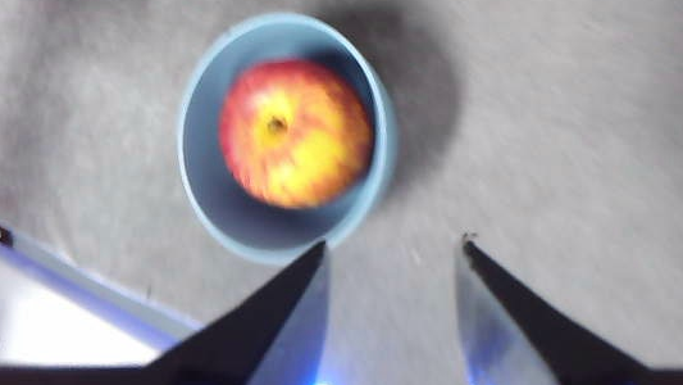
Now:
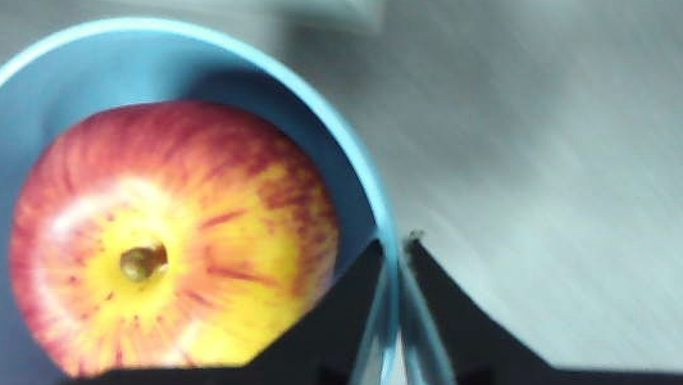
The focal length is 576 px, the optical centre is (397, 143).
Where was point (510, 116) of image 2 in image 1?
[412, 38]
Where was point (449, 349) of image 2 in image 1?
on the gripper
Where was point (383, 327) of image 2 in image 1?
on the gripper
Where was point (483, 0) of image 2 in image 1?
out of view
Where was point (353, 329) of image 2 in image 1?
on the gripper
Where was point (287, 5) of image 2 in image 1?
out of view
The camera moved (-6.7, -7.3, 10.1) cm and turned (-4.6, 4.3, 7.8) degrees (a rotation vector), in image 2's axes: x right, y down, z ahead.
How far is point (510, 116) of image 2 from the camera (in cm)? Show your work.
Same point in image 1: (412, 38)
Lens distortion: small
With the camera's turn undone = (412, 38) rotated by (4.6, -4.3, -7.8) degrees = (351, -9)
Shift in x = 351 − 510 = -159 px
Pixels from centre = 351 − 397 = -46 px
Depth = (focal length × move right − pixels from centre × move ahead) ÷ shift = (576 × (-6.7) − (-46) × 10.1) ÷ (-159) = (-3859.2 − (-464.6)) ÷ (-159) = -3394.6 ÷ (-159) = 21.3 cm
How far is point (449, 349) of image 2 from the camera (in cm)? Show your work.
Same point in image 1: it moves with the camera, so can't triangulate
Depth by eye ≈ 8.4 cm
